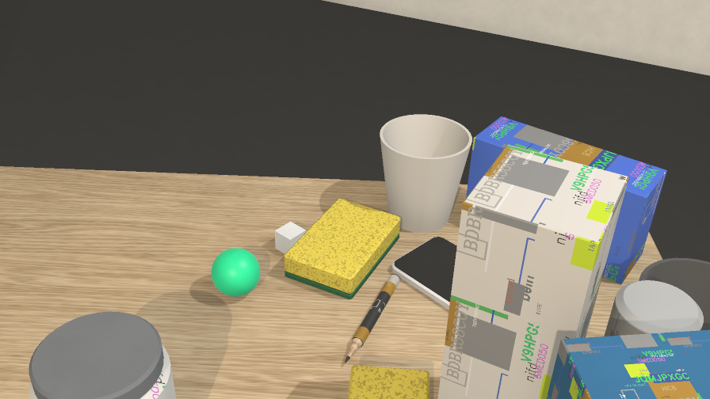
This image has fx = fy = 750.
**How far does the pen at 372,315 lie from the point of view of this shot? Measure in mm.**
~635 millimeters

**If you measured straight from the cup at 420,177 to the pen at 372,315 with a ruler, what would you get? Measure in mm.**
~145 millimeters

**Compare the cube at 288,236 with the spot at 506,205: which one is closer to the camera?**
the spot at 506,205

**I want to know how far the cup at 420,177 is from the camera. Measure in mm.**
~704 millimeters

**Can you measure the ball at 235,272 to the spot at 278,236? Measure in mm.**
~84 millimeters

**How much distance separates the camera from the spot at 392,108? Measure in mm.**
~2447 millimeters

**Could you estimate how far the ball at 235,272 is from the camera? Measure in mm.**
~639 millimeters

